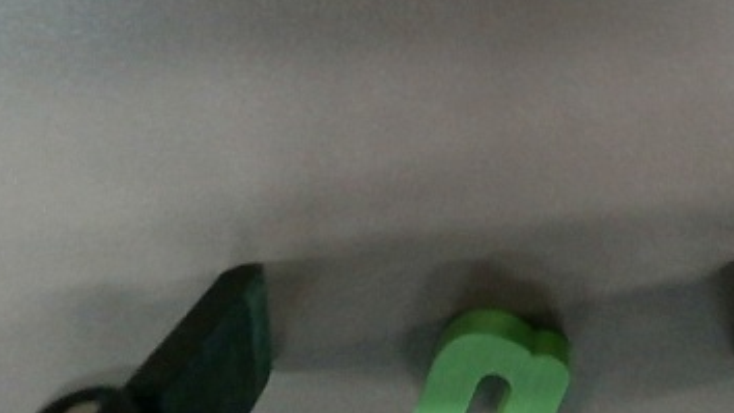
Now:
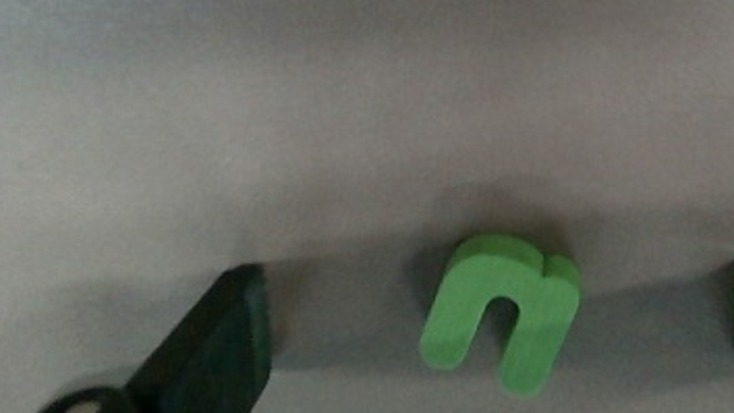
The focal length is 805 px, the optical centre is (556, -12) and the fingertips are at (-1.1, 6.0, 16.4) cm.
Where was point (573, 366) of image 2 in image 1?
out of view
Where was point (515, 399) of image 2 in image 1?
out of view
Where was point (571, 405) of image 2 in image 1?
out of view
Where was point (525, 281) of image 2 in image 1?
[516, 359]
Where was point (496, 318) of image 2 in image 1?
[488, 397]
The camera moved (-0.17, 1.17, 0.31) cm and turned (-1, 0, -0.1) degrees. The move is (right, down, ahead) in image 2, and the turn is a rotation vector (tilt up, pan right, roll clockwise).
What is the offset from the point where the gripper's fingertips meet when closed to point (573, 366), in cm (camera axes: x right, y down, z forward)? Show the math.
Match in image 1: out of view, so can't triangulate
Estimated depth ≈ 14.5 cm
Right of the camera = (x - centre x) · depth / focal length = (573 - 556) · 14.5 / 805 = 0.3 cm
Down from the camera = (y - centre y) · depth / focal length = (366 - (-12)) · 14.5 / 805 = 6.8 cm
Offset = (right, down, depth) - fingertips = (0.3, 6.8, 14.5) - (-1.1, 6.0, 16.4) = (1.4, 0.8, -1.9) cm
Would the fingertips close on that exact spot? yes
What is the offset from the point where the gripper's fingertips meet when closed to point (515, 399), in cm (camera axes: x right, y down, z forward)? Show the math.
Match in image 1: out of view, so can't triangulate
Estimated depth ≈ 14.6 cm
Right of the camera = (x - centre x) · depth / focal length = (515 - 556) · 14.6 / 805 = -0.7 cm
Down from the camera = (y - centre y) · depth / focal length = (399 - (-12)) · 14.6 / 805 = 7.5 cm
Offset = (right, down, depth) - fingertips = (-0.7, 7.5, 14.6) - (-1.1, 6.0, 16.4) = (0.4, 1.5, -1.8) cm
Would the fingertips close on that exact spot? maybe
